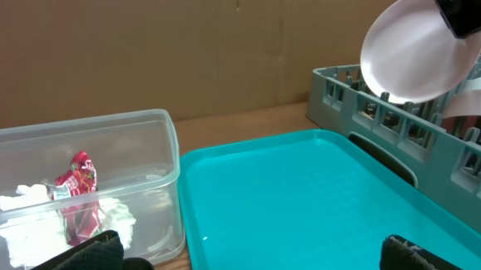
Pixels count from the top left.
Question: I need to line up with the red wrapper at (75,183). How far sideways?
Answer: 0.219 m left

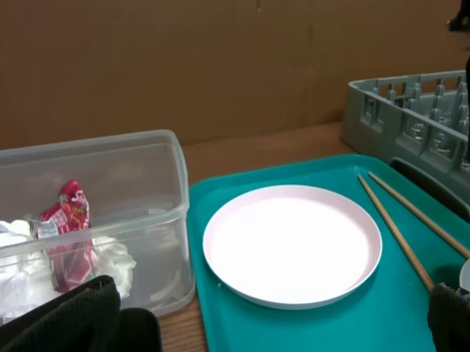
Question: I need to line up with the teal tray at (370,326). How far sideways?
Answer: 0.081 m right

